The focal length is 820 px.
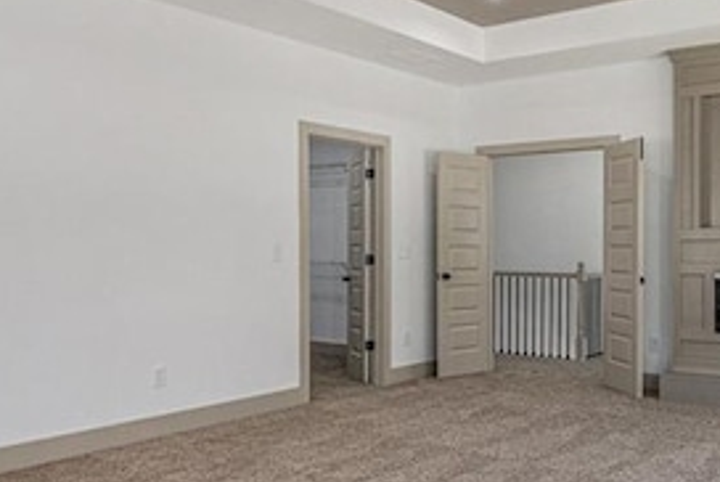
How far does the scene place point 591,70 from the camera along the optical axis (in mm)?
7133

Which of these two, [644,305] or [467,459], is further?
[644,305]

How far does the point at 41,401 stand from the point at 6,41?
2.01m

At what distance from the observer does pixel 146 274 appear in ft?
17.3

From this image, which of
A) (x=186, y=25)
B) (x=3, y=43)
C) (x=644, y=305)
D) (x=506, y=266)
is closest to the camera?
(x=3, y=43)

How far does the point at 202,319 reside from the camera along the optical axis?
18.5ft

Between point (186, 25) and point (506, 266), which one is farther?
point (506, 266)

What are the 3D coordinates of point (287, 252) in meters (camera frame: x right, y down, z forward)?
(-0.54, 0.09, 6.26)

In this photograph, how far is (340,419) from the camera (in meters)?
5.72

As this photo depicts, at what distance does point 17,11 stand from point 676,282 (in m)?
5.01

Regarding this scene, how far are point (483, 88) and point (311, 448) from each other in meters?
4.30

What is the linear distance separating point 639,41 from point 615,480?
3.57 metres

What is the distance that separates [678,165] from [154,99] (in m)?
3.99

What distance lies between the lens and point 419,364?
753cm

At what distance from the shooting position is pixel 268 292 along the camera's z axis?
20.1ft

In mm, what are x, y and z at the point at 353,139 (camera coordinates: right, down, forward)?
(-42, -844, 6852)

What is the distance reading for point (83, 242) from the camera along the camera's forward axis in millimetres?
4932

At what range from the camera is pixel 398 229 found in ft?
24.1

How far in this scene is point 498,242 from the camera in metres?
10.4

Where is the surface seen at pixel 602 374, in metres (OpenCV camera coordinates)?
(2.24, 1.23, 7.42)

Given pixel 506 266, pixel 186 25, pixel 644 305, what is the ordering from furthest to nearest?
pixel 506 266
pixel 644 305
pixel 186 25

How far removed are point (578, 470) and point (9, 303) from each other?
127 inches

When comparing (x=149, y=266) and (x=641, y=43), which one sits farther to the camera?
(x=641, y=43)
